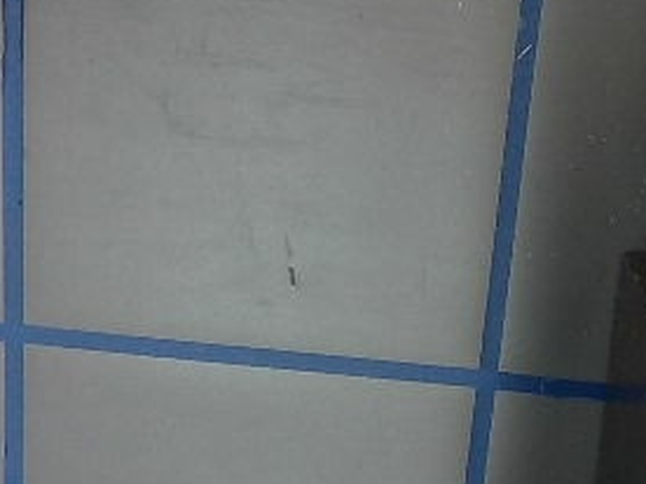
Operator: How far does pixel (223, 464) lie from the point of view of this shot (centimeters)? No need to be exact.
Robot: Maybe 58 cm.
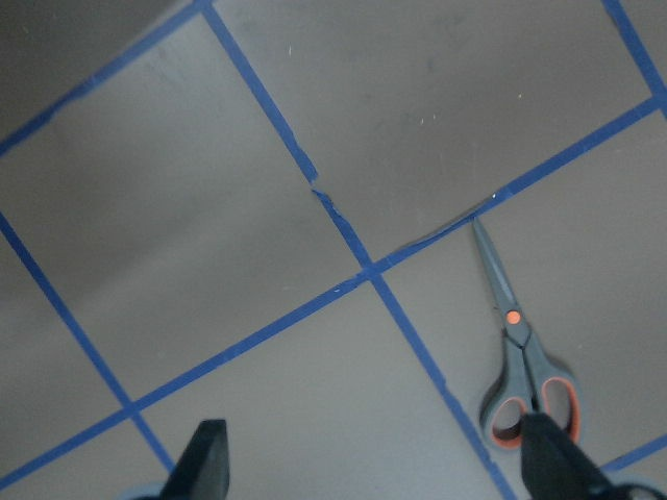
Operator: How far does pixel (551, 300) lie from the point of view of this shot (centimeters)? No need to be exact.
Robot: Maybe 37 cm.
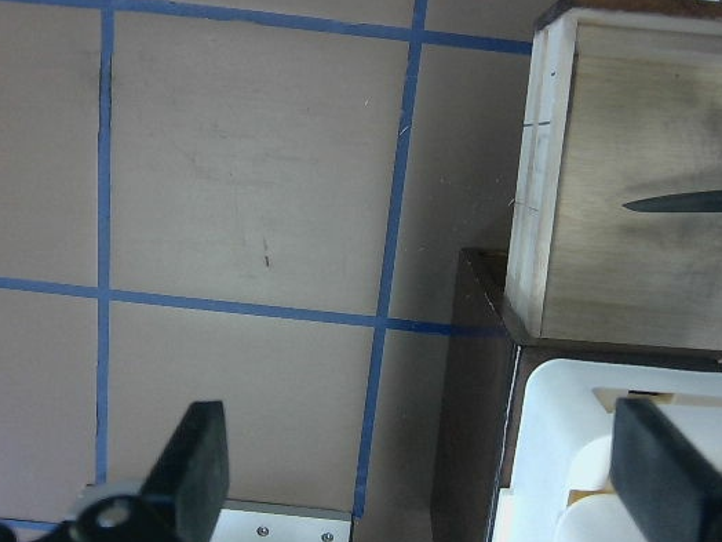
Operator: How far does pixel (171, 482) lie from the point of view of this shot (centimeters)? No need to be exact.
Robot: Maybe 11 cm.
